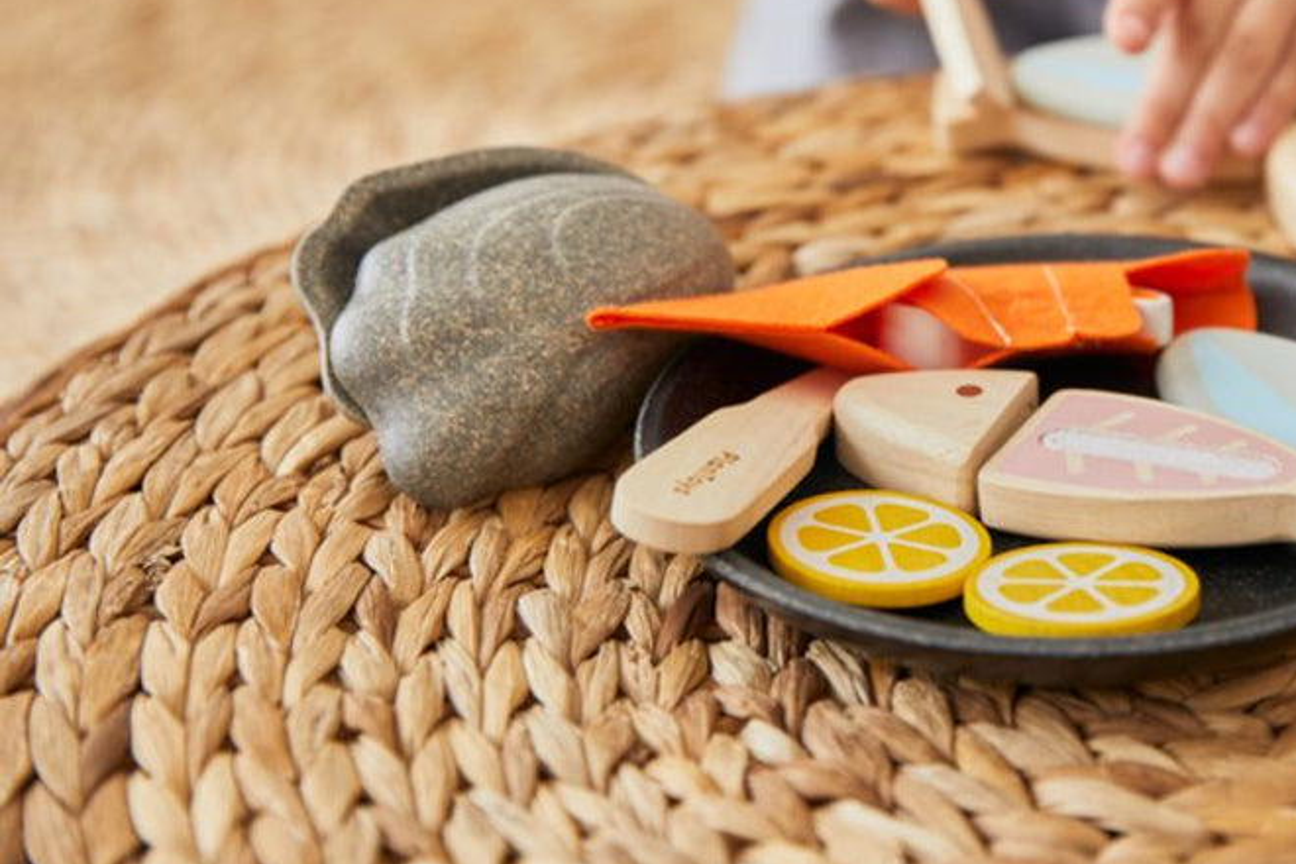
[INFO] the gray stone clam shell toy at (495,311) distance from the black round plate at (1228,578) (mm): 147
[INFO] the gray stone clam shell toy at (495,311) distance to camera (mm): 617
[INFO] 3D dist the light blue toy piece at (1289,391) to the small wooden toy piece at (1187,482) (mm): 47
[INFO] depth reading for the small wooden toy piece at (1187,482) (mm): 582
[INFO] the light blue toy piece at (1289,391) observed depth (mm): 621
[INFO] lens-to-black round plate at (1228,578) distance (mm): 585
